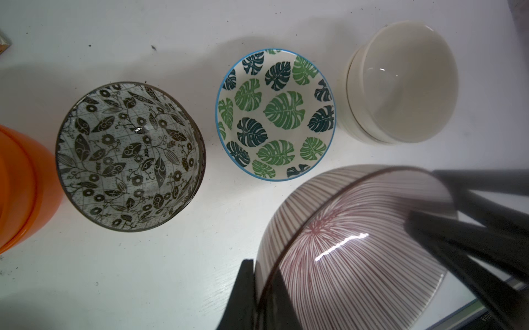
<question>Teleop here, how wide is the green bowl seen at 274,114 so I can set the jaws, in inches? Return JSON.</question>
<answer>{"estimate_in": 4.8}</answer>
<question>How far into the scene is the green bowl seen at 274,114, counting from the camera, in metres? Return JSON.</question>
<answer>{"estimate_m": 0.228}</answer>
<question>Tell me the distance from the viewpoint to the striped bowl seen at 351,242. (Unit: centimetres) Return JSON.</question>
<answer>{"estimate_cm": 13.3}</answer>
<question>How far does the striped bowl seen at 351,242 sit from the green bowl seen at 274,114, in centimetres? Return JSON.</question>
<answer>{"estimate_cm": 15.3}</answer>
